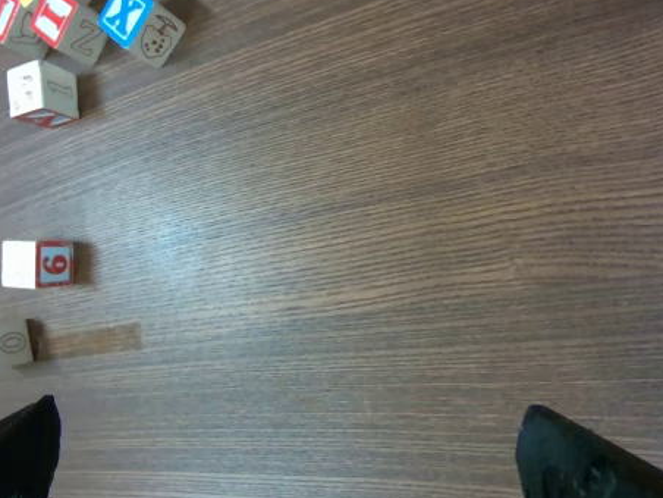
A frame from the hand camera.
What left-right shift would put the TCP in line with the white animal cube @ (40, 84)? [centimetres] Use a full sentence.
Relative to the jaws, the side-to-side position of the white animal cube @ (40, 84) is 15.1 centimetres left.

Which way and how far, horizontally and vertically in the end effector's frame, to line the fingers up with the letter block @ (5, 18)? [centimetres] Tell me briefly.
You'd move 18.0 centimetres left and 8.2 centimetres up.

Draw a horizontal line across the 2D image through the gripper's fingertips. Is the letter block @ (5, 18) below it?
No.

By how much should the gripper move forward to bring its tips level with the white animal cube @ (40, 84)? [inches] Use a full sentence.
The forward distance from the fingertips along the tool axis to the white animal cube @ (40, 84) is 9.0 inches.

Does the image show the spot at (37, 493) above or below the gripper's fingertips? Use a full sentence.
In the image, the spot at (37, 493) is below the gripper's fingertips.

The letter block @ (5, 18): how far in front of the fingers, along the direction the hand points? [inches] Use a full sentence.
Along the gripper's pointing direction, the letter block @ (5, 18) lies ahead of the fingertips by 10.1 inches.

